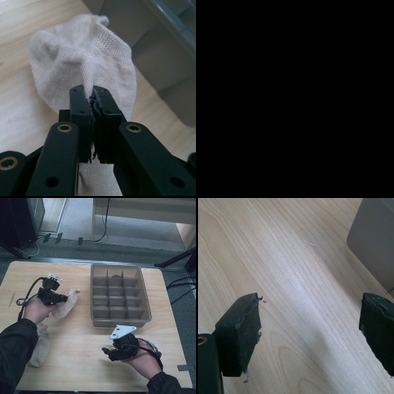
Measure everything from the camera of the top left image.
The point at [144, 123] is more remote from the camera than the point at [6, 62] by 3.2 cm.
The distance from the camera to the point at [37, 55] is 16.0 cm.
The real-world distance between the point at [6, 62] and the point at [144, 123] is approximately 16.3 cm.
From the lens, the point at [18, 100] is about 16.7 cm away.
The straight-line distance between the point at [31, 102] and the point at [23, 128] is 2.7 cm.
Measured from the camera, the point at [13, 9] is 19.5 cm away.
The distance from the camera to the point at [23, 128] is 16.1 cm.
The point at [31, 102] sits 17.1 cm from the camera.
